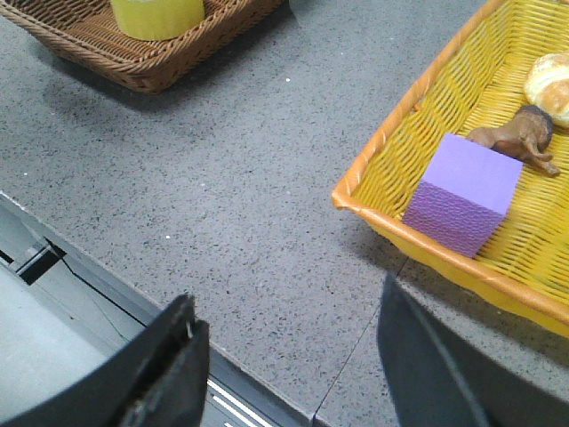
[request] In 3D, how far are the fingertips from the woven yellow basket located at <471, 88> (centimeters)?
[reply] Around 41.8 centimeters
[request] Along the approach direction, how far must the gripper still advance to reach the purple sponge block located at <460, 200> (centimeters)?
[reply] Around 18.8 centimeters
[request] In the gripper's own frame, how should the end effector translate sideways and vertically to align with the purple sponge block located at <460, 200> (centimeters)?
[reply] Right by 11.9 centimeters, down by 3.4 centimeters
